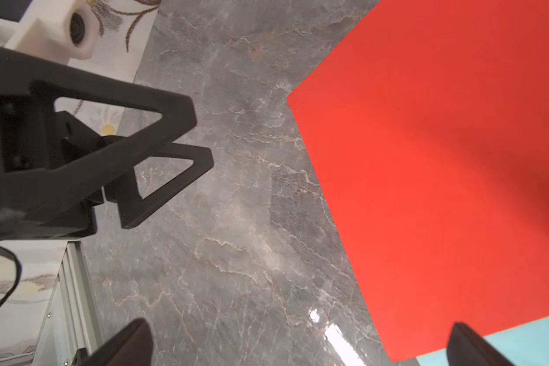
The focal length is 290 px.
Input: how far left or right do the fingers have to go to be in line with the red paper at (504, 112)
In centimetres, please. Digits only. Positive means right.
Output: 10.3
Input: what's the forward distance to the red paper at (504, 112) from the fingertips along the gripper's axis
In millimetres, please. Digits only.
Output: 82
